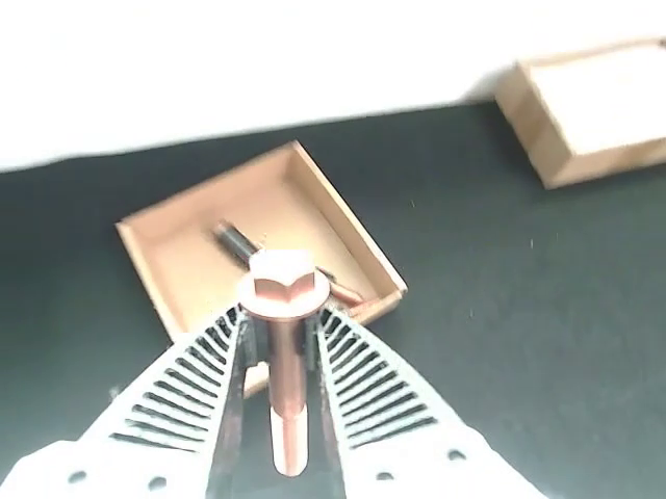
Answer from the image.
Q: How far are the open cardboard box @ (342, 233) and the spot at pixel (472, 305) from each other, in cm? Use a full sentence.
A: Going straight from the open cardboard box @ (342, 233) to the spot at pixel (472, 305) covers 13.2 centimeters.
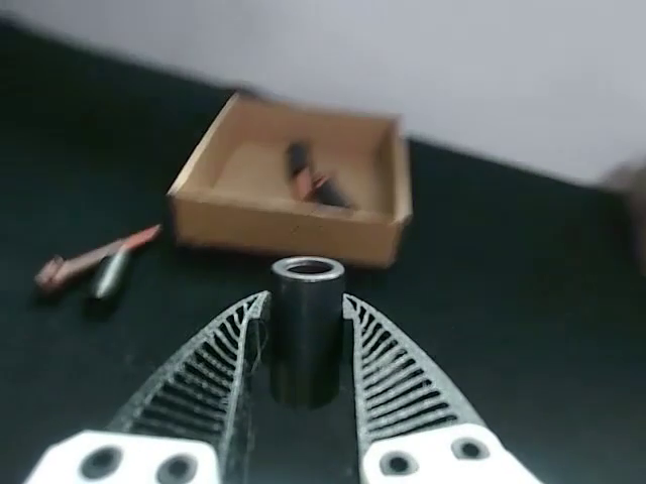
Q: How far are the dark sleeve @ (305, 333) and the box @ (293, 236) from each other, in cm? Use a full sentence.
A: Going straight from the dark sleeve @ (305, 333) to the box @ (293, 236) covers 18.2 centimeters.
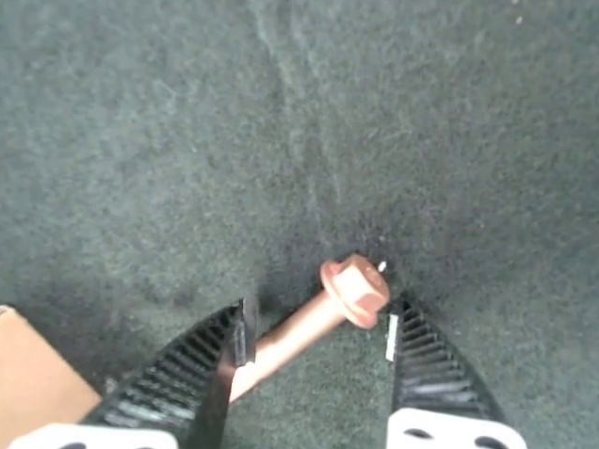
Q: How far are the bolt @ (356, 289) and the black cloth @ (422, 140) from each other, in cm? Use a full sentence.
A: Going straight from the bolt @ (356, 289) to the black cloth @ (422, 140) covers 4.5 centimeters.
